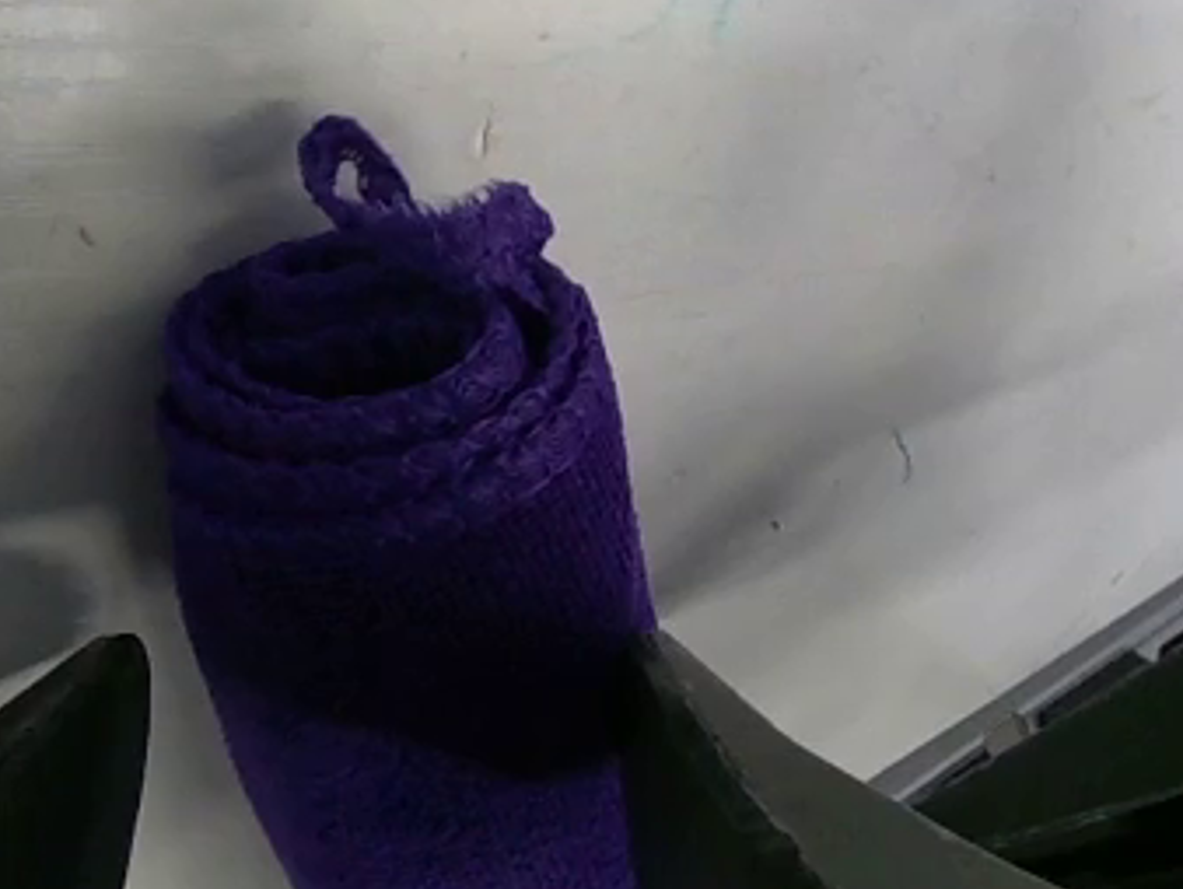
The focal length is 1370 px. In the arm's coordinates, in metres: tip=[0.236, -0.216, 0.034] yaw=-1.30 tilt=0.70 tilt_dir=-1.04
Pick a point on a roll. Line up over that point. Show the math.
Roll: at (407, 624)
Going straight down, the gripper lands at: (385, 646)
Offset right in the picture ≈ -0.008 m
Offset up in the picture ≈ 0.022 m
Picture right, in the arm's axes = (cos(yaw), sin(yaw)) = (cos(-1.30), sin(-1.30)) = (0.267, -0.964)
Picture up, in the arm's axes = (-sin(yaw), cos(yaw)) = (0.964, 0.267)
Move = offset right × picture right + offset up × picture up = -0.008 × (0.267, -0.964) + 0.022 × (0.964, 0.267) = (0.019, 0.014) m
Goal = tip + move = (0.236, -0.216) + (0.019, 0.014) = (0.255, -0.202) m
Length of the move = √(0.019² + 0.014²) = 0.024 m
Lined up before moving (within 0.02 m)? 0.024 ≥ 0.02, so no
